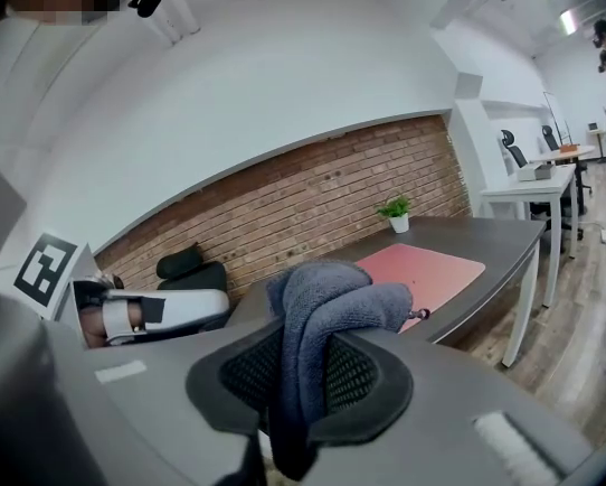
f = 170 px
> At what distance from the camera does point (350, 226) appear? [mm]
Approximately 1027 millimetres.
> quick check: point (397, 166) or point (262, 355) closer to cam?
Point (262, 355).
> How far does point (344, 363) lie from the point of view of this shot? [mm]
Approximately 76 millimetres.
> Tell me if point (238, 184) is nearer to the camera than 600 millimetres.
No.
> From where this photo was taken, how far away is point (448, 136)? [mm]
Approximately 955 millimetres.
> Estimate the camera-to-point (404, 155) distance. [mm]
Approximately 973 millimetres.
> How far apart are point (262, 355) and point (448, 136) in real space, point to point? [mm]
Approximately 1745 millimetres.
